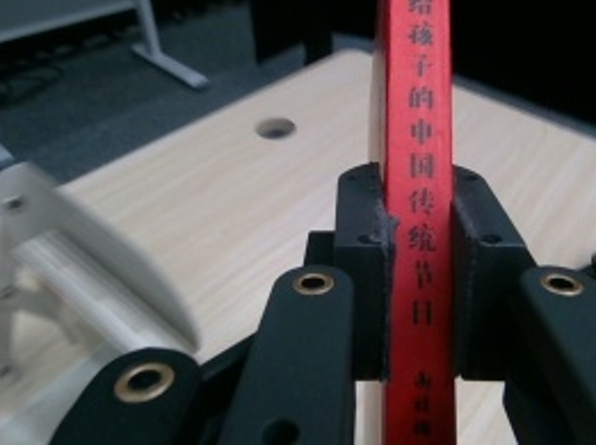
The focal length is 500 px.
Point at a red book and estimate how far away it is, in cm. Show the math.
Pixel: (412, 149)
Opposite edges: (383, 171), (451, 170)
Apparent size = sqrt((451 - 383)^2 + (171 - 170)^2) = 68 px
Physical size: about 1.3 cm
Distance from the camera = focal length * physical size / apparent size = 500 * 1.3 / 68 = 9.6 cm
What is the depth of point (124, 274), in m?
0.256
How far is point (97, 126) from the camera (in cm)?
178.5
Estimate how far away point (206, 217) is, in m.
0.491
